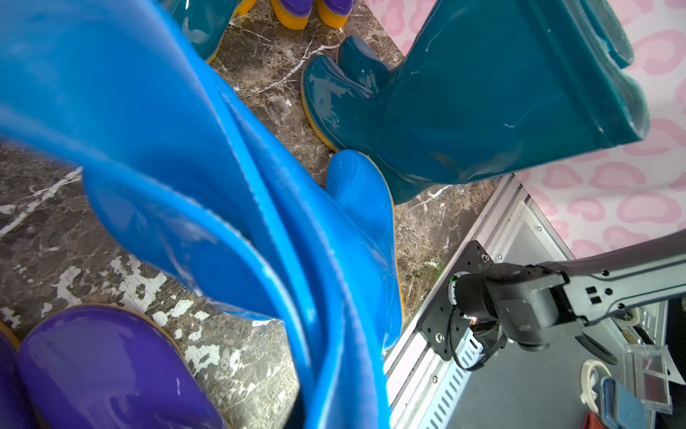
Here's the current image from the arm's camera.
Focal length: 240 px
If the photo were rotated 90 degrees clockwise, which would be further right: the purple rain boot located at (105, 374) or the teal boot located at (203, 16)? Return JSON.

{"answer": "the teal boot"}

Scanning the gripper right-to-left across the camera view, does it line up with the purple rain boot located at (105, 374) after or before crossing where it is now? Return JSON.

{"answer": "after"}

